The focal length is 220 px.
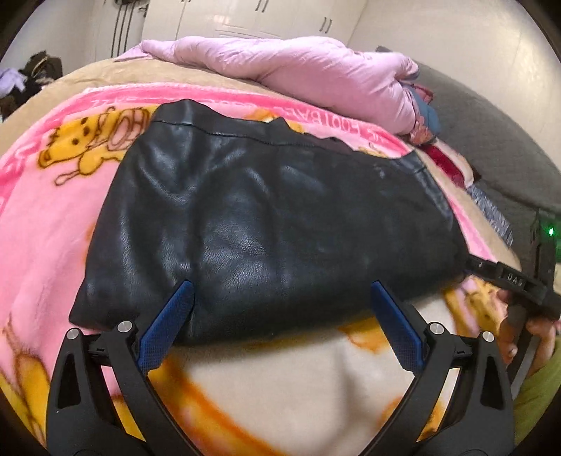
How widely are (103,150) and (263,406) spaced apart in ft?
1.054

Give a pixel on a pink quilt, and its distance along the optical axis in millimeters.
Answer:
(298, 66), 590 millimeters

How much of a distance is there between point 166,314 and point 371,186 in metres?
0.235

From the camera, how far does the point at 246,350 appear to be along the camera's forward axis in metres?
0.123

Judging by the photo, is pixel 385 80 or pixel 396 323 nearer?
pixel 396 323

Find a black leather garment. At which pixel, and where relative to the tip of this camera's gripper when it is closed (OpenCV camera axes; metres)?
(266, 218), offset (-0.010, -0.039, 0.023)

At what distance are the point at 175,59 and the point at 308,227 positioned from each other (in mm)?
1167

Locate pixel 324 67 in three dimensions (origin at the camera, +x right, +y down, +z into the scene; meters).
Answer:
(0.146, -0.517, 0.570)

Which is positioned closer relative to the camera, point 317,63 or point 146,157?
point 146,157

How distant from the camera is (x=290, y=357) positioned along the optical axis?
12.7 centimetres

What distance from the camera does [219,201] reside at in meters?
0.151

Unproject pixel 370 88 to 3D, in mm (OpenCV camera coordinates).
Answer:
(315, -473, 601)

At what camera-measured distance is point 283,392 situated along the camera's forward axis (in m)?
0.108

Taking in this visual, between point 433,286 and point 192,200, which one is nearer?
point 192,200

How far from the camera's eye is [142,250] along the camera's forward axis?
4.23 inches

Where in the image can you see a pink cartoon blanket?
[42,218]

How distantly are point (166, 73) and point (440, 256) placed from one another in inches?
36.47

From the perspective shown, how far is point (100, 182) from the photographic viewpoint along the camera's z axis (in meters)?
0.168

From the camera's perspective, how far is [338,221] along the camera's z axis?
177 millimetres

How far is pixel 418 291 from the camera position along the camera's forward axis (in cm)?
17.5
